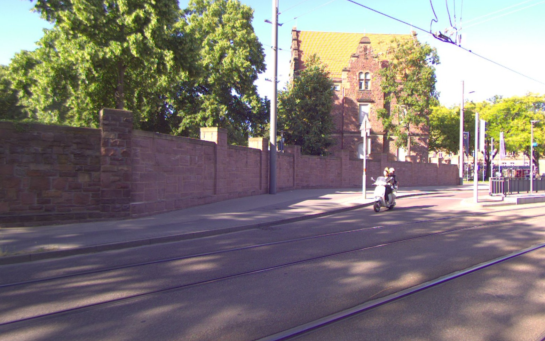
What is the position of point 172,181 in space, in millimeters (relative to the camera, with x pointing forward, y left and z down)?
(10751, 3134, 336)

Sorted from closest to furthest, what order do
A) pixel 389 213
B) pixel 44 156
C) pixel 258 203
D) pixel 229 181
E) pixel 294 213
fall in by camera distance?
pixel 44 156 < pixel 294 213 < pixel 389 213 < pixel 258 203 < pixel 229 181

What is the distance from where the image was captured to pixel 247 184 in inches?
616

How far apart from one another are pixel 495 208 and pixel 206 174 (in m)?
11.5

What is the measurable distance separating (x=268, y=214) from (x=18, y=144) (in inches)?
251

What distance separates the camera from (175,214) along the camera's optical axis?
9.69 meters

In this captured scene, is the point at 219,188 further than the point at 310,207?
Yes

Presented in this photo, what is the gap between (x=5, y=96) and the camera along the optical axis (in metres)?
59.2

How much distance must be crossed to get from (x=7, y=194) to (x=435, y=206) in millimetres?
13808

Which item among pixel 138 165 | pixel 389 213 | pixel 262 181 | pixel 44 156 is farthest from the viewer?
pixel 262 181

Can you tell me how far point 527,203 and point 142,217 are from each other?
16608 millimetres

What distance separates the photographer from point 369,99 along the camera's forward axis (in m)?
43.3

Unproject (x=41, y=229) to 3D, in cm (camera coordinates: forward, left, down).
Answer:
(735, 492, 121)

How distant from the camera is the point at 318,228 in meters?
8.84

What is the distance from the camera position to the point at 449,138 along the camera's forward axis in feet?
191

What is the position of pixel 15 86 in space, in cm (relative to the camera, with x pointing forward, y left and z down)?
(1678, 1250, -393)

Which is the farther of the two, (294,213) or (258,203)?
(258,203)

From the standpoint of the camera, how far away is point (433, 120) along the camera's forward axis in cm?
6045

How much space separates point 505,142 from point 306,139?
3678 cm

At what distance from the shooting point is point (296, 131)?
25.8 metres

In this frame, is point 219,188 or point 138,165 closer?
point 138,165

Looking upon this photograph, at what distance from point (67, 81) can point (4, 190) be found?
8.52m

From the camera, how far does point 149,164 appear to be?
32.3ft
